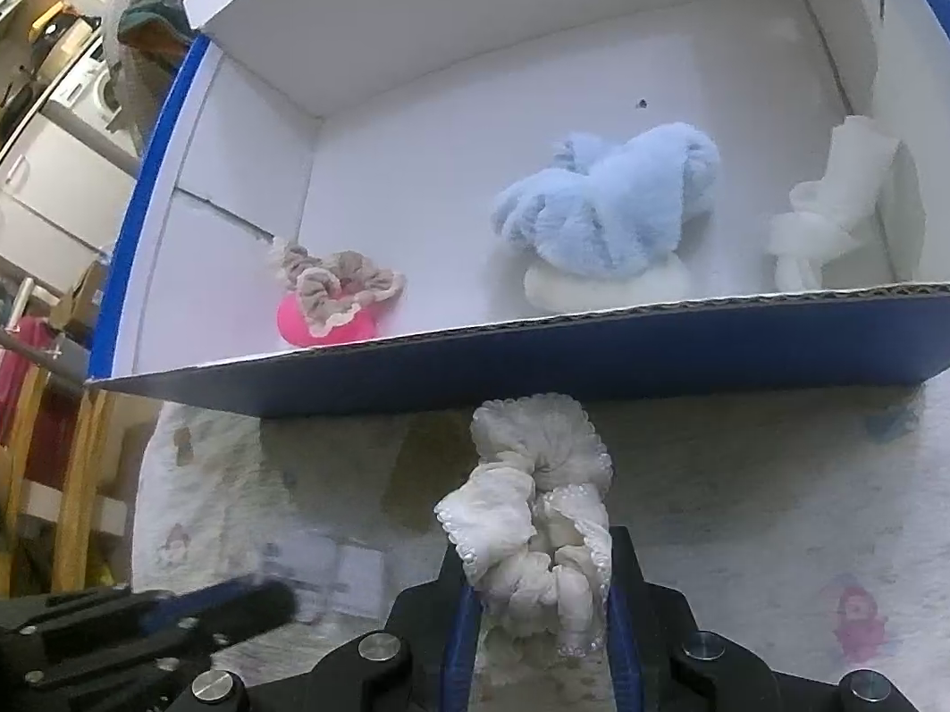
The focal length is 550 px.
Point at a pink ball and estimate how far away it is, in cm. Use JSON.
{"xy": [295, 331], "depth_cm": 24.6}
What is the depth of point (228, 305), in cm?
27.3
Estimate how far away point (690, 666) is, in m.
0.073
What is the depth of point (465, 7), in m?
0.245
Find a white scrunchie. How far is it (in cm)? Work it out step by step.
Location: (528, 529)
Endpoints: (440, 523), (608, 524)
Span in the image = √((608 - 440)² + (524 - 523)²) = 168 px
True span ≈ 3.5 cm
Distance from the camera = focal length · true span / span in the image = 550 · 3.5 / 168 = 11.5 cm
